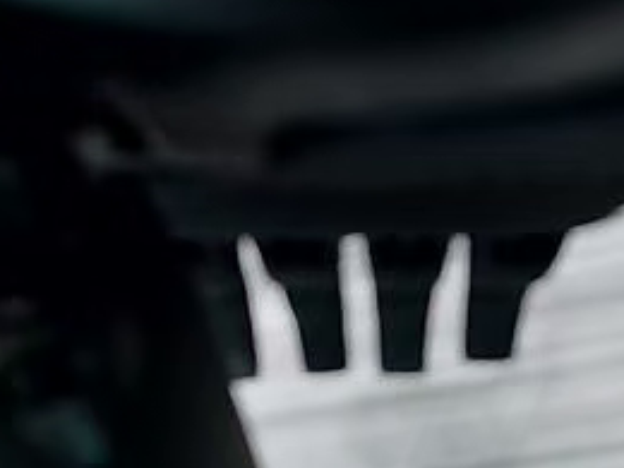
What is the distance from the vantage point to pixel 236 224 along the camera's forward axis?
0.268 ft

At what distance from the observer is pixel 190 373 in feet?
0.22

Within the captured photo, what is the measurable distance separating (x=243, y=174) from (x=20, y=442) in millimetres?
32

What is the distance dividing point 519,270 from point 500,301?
25 mm

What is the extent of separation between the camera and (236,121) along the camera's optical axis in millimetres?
63

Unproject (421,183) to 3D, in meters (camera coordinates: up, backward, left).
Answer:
(0.005, -0.071, -0.011)

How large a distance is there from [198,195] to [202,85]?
0.02 meters

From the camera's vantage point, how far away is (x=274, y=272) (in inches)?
4.36

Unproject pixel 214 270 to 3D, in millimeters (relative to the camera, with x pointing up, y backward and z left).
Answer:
(-6, -111, 14)

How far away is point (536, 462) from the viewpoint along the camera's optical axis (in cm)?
52.5

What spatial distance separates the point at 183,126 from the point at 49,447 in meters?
0.03

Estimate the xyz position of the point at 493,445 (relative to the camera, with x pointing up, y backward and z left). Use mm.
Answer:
(-163, -535, -141)

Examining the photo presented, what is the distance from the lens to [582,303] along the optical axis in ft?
1.78

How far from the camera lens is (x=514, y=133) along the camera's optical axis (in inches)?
2.51

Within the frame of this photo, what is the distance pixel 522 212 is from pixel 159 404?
43 millimetres

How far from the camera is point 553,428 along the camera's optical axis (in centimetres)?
52.7

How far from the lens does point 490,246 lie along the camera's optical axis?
0.12 metres
